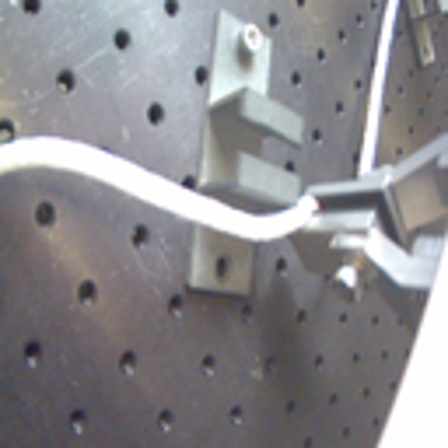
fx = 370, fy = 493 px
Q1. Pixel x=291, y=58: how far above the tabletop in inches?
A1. 0.0 in

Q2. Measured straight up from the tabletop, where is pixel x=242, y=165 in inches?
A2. 1.1 in

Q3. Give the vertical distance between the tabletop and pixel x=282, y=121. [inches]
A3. 1.1 in

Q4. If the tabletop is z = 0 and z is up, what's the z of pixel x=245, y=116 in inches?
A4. 1.1 in

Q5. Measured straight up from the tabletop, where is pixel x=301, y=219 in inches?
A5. 1.3 in

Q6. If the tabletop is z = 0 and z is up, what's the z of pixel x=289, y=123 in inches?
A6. 1.1 in

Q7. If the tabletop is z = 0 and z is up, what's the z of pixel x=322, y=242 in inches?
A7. 1.5 in

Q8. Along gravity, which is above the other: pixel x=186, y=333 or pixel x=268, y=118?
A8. pixel x=268, y=118

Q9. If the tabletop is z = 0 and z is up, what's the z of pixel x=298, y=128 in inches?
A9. 1.1 in

